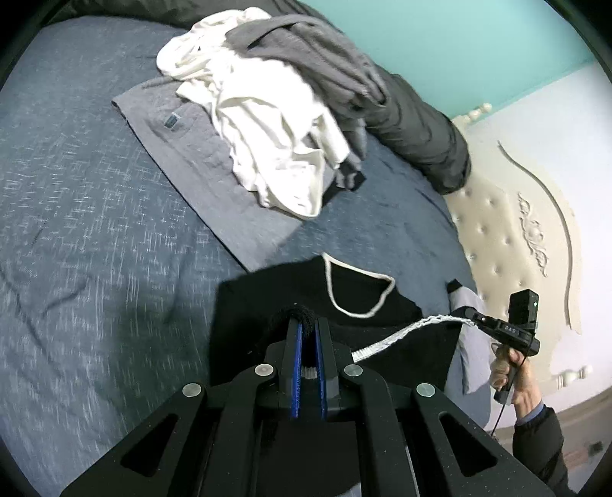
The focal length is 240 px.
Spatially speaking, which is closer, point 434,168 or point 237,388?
point 237,388

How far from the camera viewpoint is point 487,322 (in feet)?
1.040

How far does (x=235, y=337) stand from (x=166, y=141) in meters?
0.221

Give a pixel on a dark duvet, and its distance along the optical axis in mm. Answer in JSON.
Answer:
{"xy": [421, 134], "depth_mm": 740}

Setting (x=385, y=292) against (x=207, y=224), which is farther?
(x=385, y=292)

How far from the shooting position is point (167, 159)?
204 millimetres

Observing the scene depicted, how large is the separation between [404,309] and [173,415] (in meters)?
0.426

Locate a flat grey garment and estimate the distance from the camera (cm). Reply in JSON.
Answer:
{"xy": [184, 161], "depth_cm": 21.3}

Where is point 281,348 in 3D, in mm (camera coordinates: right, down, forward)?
(-11, 37, 95)

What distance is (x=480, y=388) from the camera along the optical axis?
61.5 cm

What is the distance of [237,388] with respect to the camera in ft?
0.215

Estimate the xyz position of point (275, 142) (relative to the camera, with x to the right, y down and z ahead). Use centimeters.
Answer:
(-3.9, -14.4, 26.0)

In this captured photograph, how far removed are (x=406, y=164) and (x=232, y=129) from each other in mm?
810

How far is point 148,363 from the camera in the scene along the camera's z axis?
5.74 inches

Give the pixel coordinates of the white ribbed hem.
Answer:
[384,343]

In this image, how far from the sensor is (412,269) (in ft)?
1.792

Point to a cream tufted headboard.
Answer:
(513,237)

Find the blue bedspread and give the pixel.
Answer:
(84, 229)

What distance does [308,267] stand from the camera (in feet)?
0.936

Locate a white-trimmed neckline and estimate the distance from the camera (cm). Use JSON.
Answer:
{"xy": [360, 291], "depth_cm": 35.4}

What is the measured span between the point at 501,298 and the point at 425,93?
1.011 metres

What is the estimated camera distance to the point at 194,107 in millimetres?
220

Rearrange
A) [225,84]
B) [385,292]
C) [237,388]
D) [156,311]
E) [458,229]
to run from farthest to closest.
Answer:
[458,229] → [385,292] → [225,84] → [156,311] → [237,388]
